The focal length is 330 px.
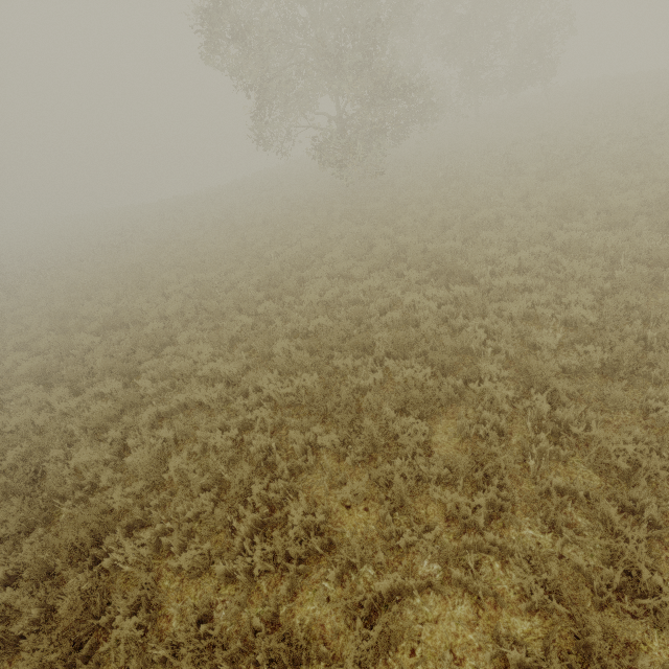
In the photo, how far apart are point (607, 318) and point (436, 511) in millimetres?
4783

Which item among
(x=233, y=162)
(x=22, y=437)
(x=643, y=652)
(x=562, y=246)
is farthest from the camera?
(x=233, y=162)

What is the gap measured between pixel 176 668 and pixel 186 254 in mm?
15253

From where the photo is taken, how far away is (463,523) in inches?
160

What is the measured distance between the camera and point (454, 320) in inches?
278

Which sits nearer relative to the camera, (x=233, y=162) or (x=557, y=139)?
(x=557, y=139)

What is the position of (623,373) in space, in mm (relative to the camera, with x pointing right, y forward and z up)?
(4503, 5211, -611)

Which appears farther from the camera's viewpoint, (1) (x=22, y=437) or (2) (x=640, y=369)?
(1) (x=22, y=437)

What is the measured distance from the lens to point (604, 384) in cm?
485

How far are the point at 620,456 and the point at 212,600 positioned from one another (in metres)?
5.16

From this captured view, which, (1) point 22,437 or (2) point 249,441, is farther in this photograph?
(1) point 22,437

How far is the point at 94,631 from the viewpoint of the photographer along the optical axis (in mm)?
4207

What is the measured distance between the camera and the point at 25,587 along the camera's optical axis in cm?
461

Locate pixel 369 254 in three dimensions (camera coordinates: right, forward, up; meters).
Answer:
(1.15, 11.02, 2.64)

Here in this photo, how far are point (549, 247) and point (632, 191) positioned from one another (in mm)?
3907

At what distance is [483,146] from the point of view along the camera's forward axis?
62.8ft

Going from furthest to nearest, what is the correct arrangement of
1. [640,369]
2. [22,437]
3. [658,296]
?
[22,437]
[658,296]
[640,369]

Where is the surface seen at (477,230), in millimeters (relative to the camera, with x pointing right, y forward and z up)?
(4589, 10758, 3345)

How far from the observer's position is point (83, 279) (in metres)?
16.5

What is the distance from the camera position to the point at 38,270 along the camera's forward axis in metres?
19.9

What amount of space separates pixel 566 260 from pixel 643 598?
6629mm

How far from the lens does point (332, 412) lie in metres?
5.78
